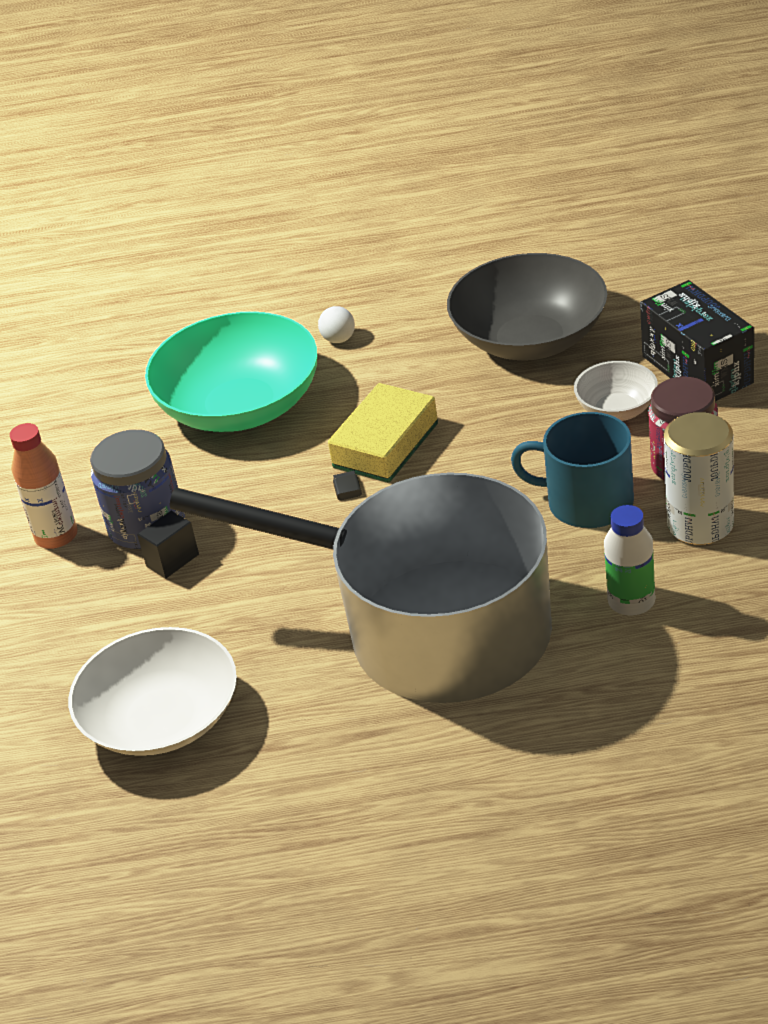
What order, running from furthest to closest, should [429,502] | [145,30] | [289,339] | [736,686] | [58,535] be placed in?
[145,30] > [289,339] > [58,535] > [429,502] > [736,686]

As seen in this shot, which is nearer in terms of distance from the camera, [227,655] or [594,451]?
[227,655]

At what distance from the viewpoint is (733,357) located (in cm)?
205.2

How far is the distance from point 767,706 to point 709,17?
4.401 ft

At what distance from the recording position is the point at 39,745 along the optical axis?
1811mm

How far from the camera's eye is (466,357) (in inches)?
86.34

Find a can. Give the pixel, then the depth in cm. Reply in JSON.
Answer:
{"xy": [699, 478], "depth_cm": 184.6}

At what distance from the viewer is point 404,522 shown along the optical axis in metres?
1.887

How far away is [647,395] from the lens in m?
2.077

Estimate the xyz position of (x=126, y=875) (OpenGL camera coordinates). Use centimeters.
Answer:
(-22.5, -31.8, -167.8)

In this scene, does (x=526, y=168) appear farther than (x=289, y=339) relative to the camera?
Yes

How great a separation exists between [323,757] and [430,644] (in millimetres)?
144

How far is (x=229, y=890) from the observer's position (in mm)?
1652

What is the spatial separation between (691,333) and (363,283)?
0.463 metres

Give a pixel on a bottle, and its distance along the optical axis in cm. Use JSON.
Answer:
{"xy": [629, 562], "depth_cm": 180.0}

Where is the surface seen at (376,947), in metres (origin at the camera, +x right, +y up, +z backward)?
(-0.006, -0.360, -1.587)

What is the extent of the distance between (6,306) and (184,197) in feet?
0.984

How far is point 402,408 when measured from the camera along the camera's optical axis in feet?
6.804

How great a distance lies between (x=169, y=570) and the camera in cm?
196.5
